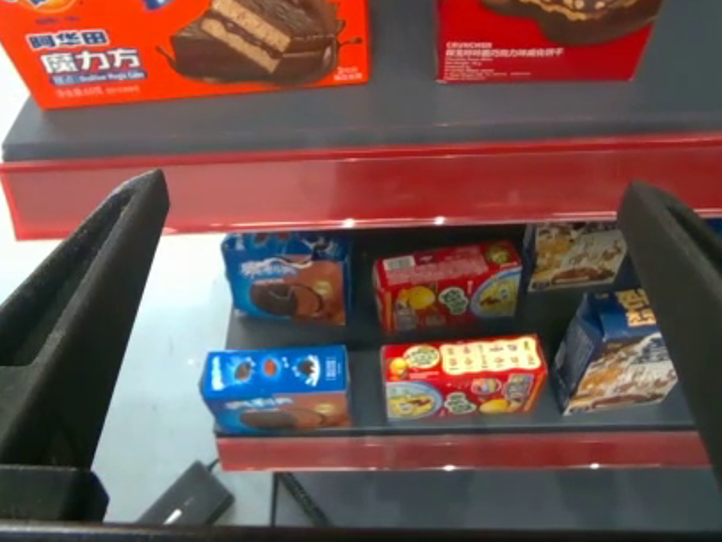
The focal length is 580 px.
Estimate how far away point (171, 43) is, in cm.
26.1
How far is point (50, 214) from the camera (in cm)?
27.9
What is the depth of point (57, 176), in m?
0.271
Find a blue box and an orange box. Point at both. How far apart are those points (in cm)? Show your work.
Blue box: at (272, 390), depth ≈ 50.3 cm
Orange box: at (155, 0), depth ≈ 24.5 cm
Gap in the image plane ≈ 23.6 cm
Depth gap = 50.3 − 24.5 = 25.8 cm
Distance = √(gap in the image plane² + depth gap²) = √(23.6² + 25.8²) = 35.0 cm
